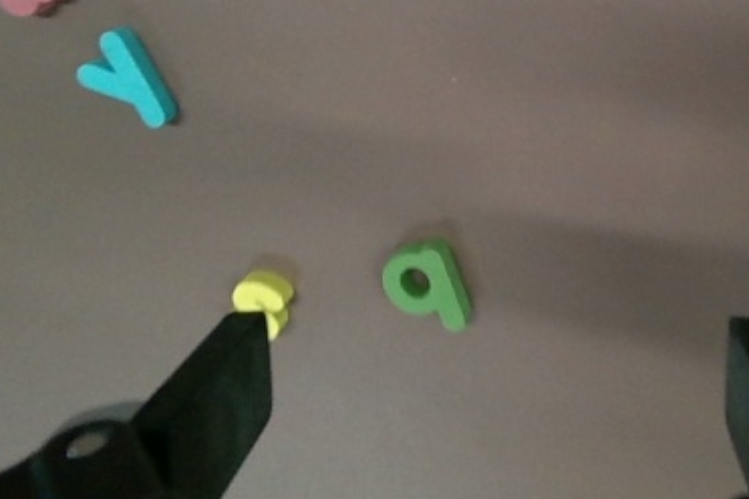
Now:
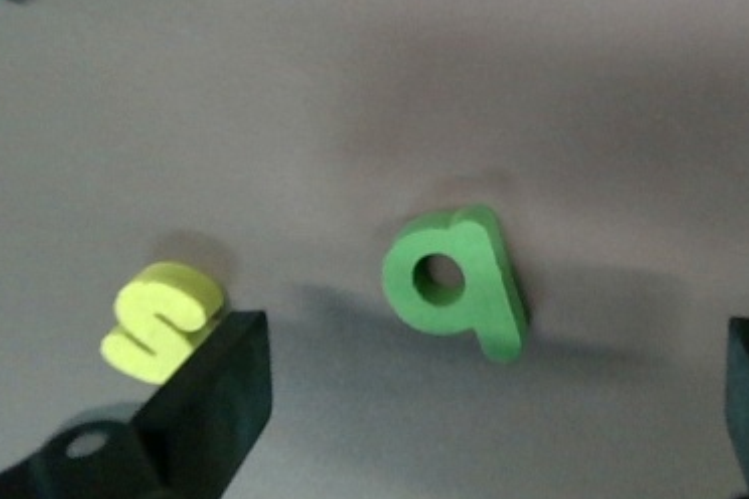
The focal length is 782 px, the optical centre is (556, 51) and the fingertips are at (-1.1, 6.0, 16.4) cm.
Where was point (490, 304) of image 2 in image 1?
[445, 297]
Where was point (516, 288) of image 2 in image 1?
[462, 287]
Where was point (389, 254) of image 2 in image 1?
[385, 268]
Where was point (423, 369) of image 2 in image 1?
[409, 333]
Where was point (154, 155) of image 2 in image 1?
[251, 209]
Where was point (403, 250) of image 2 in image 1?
[393, 266]
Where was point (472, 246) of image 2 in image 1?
[433, 264]
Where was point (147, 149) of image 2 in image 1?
[247, 206]
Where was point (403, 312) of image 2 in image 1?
[395, 301]
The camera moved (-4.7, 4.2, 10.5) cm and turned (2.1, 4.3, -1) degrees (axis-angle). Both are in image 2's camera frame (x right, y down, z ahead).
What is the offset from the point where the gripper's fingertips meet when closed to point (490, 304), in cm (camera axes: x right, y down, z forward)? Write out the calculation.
In image 1: (445, 297)
Lens distortion: small
Without the rotation = (445, 297) rotated by (-2.1, -4.3, 1) degrees = (378, 330)
Parallax in x = 378 − 490 = -112 px
Pixels from centre = 378 − 556 = -178 px
Depth = (focal length × move right − pixels from centre × move ahead) ÷ parallax = (782 × (-4.7) − (-178) × 10.5) ÷ (-112) = (-3675.4 − (-1869)) ÷ (-112) = -1806.4 ÷ (-112) = 16.1 cm
Right of the camera = (x − centre x) × depth ÷ focal length = (490 − 556) × 16.1 ÷ 782 = -1.4 cm
Down from the camera = (y − centre y) × depth ÷ focal length = (304 − 51) × 16.1 ÷ 782 = 5.2 cm
Offset = (right, down, depth) − fingertips = (-1.4, 5.2, 16.1) − (-1.1, 6.0, 16.4) = (-0.3, -0.8, -0.3) cm
If I closed now, would that point be between the fingertips? yes
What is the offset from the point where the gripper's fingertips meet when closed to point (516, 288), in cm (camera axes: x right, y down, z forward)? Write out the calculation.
In image 1: (462, 287)
Lens distortion: small
Without the rotation = (462, 287) rotated by (-2.1, -4.3, 1) degrees = (396, 320)
Parallax in x = 396 − 516 = -120 px
Pixels from centre = 396 − 556 = -160 px
Depth = (focal length × move right − pixels from centre × move ahead) ÷ parallax = (782 × (-4.7) − (-160) × 10.5) ÷ (-120) = (-3675.4 − (-1680)) ÷ (-120) = -1995.4 ÷ (-120) = 16.6 cm
Right of the camera = (x − centre x) × depth ÷ focal length = (516 − 556) × 16.6 ÷ 782 = -0.8 cm
Down from the camera = (y − centre y) × depth ÷ focal length = (288 − 51) × 16.6 ÷ 782 = 5.0 cm
Offset = (right, down, depth) − fingertips = (-0.8, 5.0, 16.6) − (-1.1, 6.0, 16.4) = (0.3, -1.0, 0.2) cm
If I closed now, would that point be between the fingertips? yes
